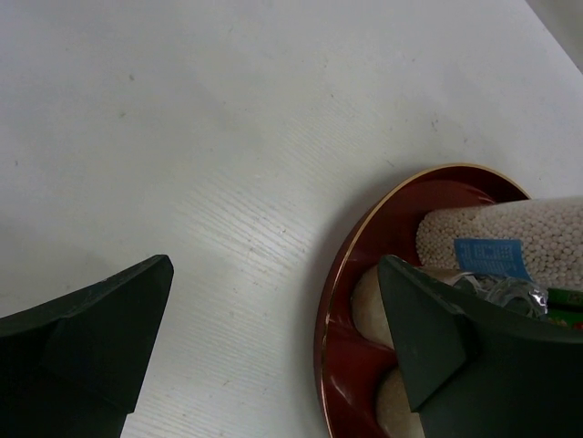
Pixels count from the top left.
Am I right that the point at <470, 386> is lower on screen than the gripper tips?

Yes.

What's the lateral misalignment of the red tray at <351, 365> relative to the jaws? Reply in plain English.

I'd say 5.6 centimetres right.

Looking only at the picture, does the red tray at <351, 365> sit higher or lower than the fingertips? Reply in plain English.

The red tray at <351, 365> is lower in the picture.

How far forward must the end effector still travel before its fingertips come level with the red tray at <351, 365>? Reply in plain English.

0.8 centimetres ahead.

